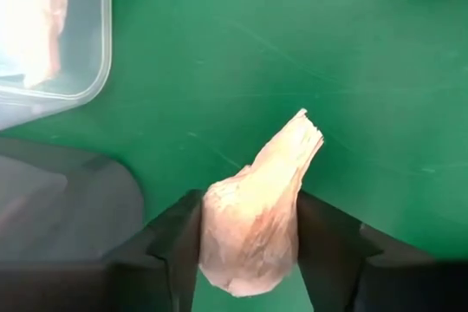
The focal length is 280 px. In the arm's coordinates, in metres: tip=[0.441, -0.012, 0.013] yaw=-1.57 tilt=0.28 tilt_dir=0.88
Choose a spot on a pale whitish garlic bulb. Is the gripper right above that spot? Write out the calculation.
Pale whitish garlic bulb: at (249, 251)
Going straight down, the gripper lands at: (239, 204)
Offset right in the picture ≈ 0.006 m
Offset up in the picture ≈ -0.007 m
Picture right, in the arm's axes = (cos(yaw), sin(yaw)) = (cos(-1.57), sin(-1.57)) = (0.001, -1.000)
Picture up, in the arm's axes = (-sin(yaw), cos(yaw)) = (1.000, 0.001)
Move = offset right × picture right + offset up × picture up = 0.006 × (0.001, -1.000) + (-0.007) × (1.000, 0.001) = (-0.007, -0.006) m
New position = tip + move = (0.441, -0.012) + (-0.007, -0.006) = (0.434, -0.018) m
Distance to move = √((-0.007)² + (-0.006)²) = 0.009 m
Lined up (within 0.02 m)? 0.009 < 0.02, so yes
